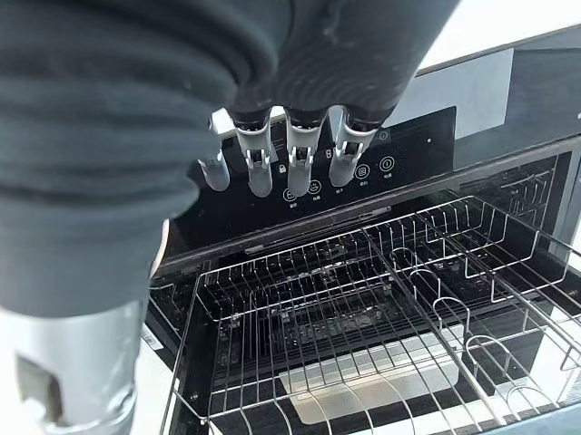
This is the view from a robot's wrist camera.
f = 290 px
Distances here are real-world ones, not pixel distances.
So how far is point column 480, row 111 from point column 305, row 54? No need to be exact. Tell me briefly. Somewhere around 0.29 metres.
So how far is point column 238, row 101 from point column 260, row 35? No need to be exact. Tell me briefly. Somewhere around 0.03 metres.
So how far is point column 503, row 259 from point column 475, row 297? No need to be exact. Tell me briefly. Somewhere around 0.07 metres.
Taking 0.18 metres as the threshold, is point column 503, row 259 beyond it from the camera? Yes.
